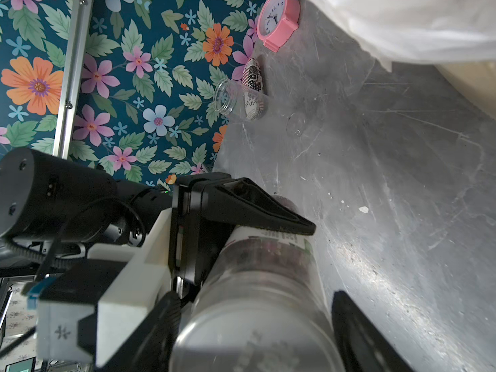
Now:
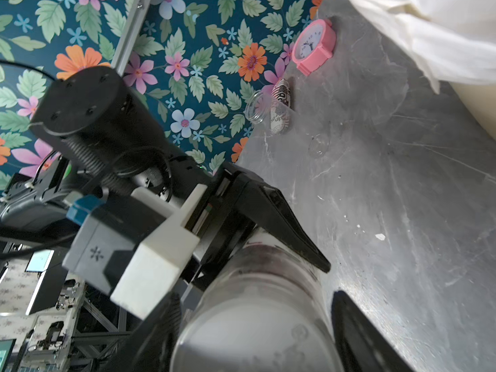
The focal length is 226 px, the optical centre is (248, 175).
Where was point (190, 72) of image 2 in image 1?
[153, 66]
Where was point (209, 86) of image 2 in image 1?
[177, 78]
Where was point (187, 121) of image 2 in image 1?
[160, 118]
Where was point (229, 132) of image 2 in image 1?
[206, 122]
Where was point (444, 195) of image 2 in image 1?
[420, 160]
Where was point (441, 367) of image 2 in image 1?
[431, 325]
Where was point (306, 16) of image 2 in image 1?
out of view
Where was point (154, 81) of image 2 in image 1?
[117, 82]
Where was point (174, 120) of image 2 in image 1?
[146, 120]
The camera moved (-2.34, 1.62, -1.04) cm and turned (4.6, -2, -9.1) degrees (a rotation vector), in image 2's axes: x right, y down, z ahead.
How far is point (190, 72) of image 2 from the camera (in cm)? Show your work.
Match in image 1: (153, 66)
Lens distortion: small, but non-square pixels can throw off triangulation
Depth ≈ 64.3 cm
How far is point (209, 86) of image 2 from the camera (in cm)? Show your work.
Match in image 1: (177, 78)
Lens distortion: small, but non-square pixels can throw off triangulation
Depth ≈ 67.8 cm
